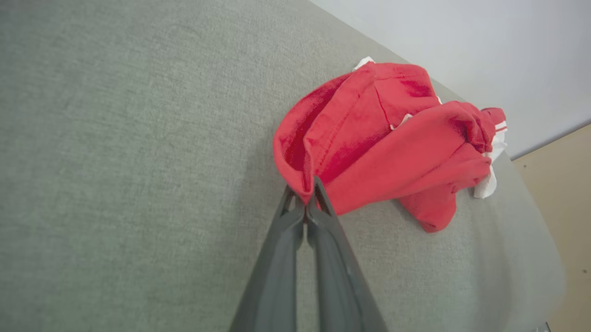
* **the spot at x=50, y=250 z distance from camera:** 3.6 in
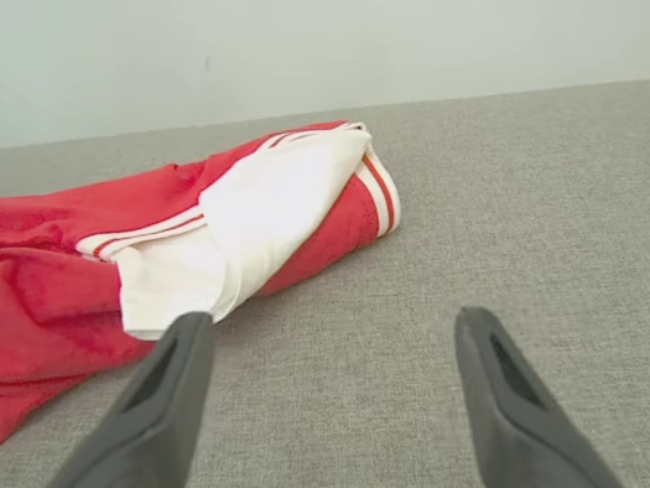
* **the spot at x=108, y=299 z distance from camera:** 9.4 in
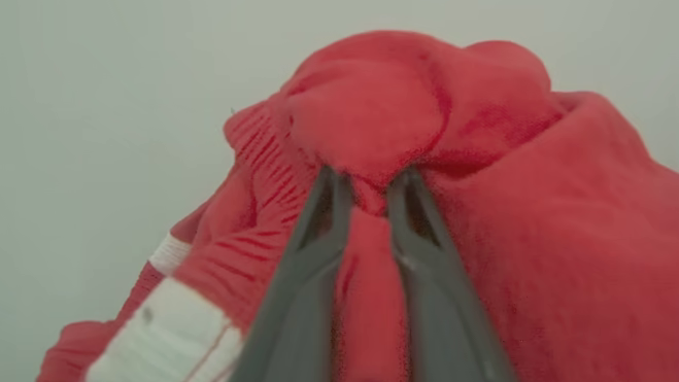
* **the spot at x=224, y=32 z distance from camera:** 18.1 in
